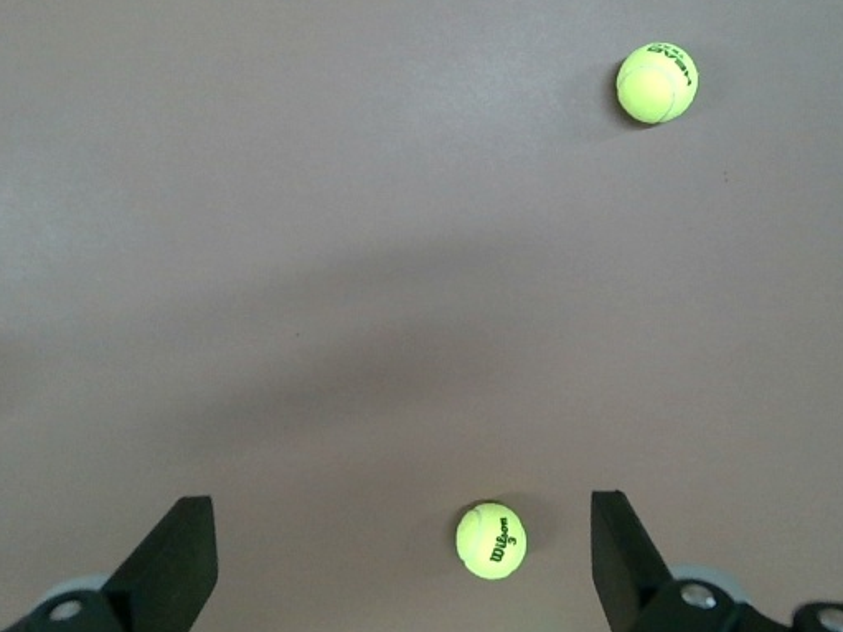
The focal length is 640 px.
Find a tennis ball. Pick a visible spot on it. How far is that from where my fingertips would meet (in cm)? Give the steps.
Where the fingertips would meet: at (404, 502), depth ≈ 16.4 cm
Tennis ball: at (657, 81), depth ≈ 52.6 cm
Ahead = object depth - fingertip depth = 52.6 - 16.4 = 36.2 cm
Right of the fingertips ≈ 18.6 cm
Down from the fingertips ≈ -21.5 cm
Straight-line distance = sqrt(ahead^2 + right^2 + down^2) = sqrt(36.2^2 + 18.6^2 + (-21.5)^2) = 46.0 cm
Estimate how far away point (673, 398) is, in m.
0.63
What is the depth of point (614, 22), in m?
0.57
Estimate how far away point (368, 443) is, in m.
0.64
